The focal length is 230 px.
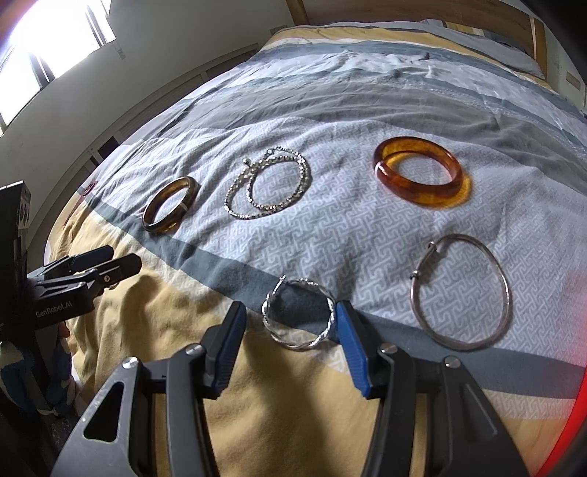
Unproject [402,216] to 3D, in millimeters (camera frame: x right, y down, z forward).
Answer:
(70, -19, 128)

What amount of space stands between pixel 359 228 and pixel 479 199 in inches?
3.92

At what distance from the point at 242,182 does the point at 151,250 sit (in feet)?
0.345

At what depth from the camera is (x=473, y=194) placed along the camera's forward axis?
122 mm

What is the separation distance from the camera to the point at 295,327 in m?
0.110

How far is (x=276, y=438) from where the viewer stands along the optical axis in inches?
3.04

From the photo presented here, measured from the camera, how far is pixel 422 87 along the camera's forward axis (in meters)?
0.243

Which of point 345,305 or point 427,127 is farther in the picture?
point 427,127

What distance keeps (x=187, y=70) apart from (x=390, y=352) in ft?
5.685

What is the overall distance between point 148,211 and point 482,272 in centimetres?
30.2

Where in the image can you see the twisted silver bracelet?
[299, 317]

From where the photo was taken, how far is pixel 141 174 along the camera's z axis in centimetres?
29.0

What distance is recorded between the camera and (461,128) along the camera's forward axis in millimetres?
164

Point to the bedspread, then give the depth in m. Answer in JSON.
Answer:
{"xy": [367, 235], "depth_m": 0.128}

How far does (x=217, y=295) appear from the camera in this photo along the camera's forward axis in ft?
0.437

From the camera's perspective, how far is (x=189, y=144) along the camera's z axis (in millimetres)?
287

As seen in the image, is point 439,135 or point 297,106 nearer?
point 439,135

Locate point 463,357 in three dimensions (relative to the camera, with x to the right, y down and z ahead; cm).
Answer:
(8.4, 5.4, 7.6)
